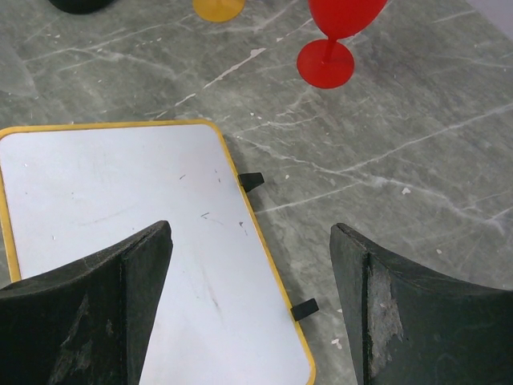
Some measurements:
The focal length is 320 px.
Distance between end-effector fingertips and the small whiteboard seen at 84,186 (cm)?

19.1

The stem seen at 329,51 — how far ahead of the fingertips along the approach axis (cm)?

29.5

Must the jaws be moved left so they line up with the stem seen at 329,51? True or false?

false

